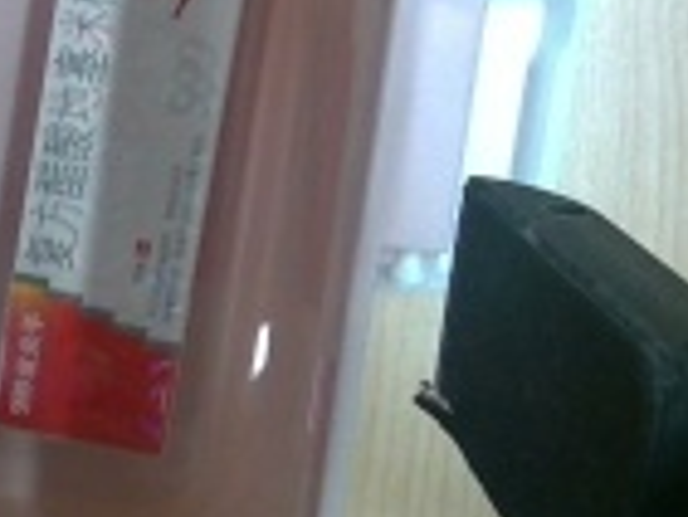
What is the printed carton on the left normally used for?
It is normally used to package and protect a product, such as a tube of cream.

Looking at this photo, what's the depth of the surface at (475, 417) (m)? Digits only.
0.103

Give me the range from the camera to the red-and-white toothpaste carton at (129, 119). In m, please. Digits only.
0.223

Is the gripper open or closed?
It can't be told from this photo, because only one side of what looks like the gripper is in view.

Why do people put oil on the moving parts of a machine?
Oil reduces friction, so the parts move smoothly and wear out more slowly.

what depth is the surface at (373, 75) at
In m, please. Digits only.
0.132

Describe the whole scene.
A white and red carton with Chinese writing lies on a pinkish, shiny surface that looks like a plastic container. A dark, angular piece that looks like part of a gripper comes in from the right, over a pale surface with a wood-like grain. The picture is rather blurry.

